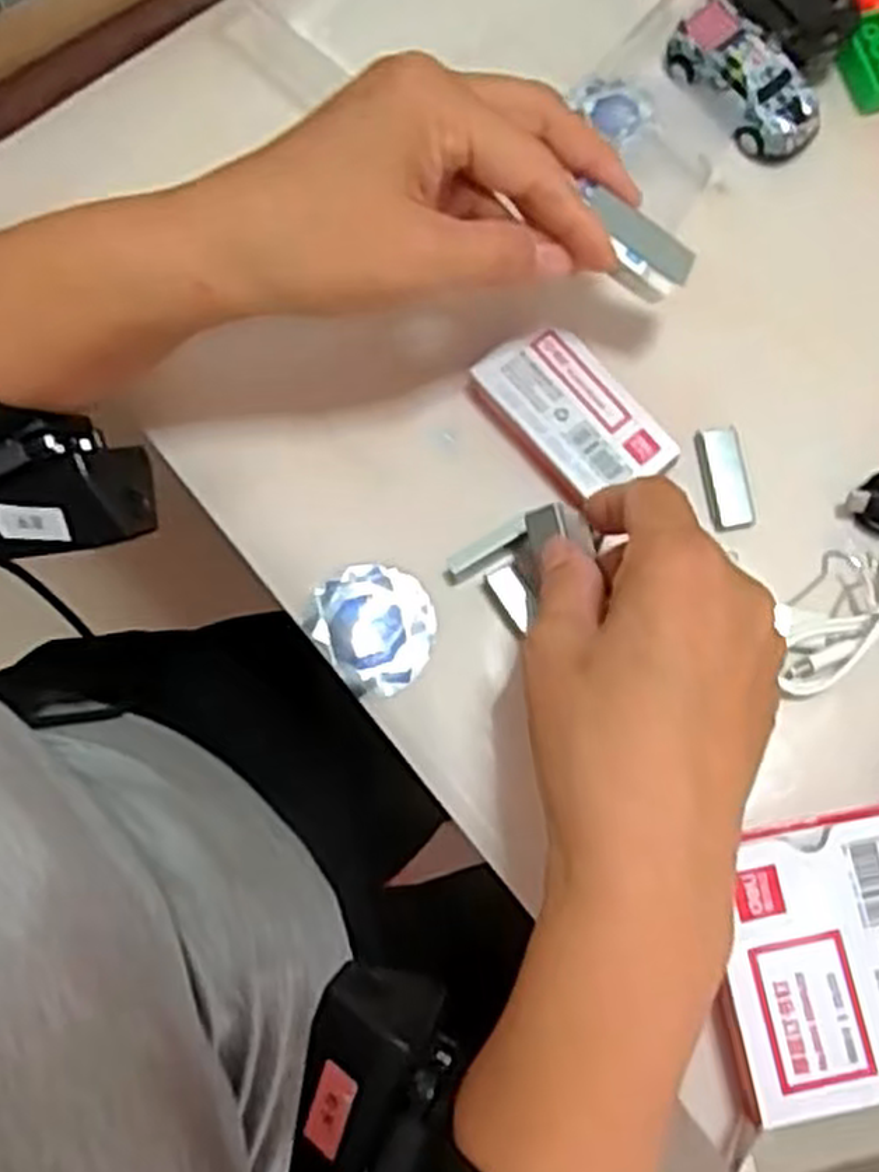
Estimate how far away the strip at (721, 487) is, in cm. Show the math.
Edges: (713, 429), (735, 533)
Real size ~ 3.7 cm
Size in the image = sqrt((735 - 713)**2 + (533 - 429)**2) = 106 px
Focal length ~ 1000 px
Depth = focal length * real size / size in the image = 1000 * 3.7 / 106 = 34.9 cm
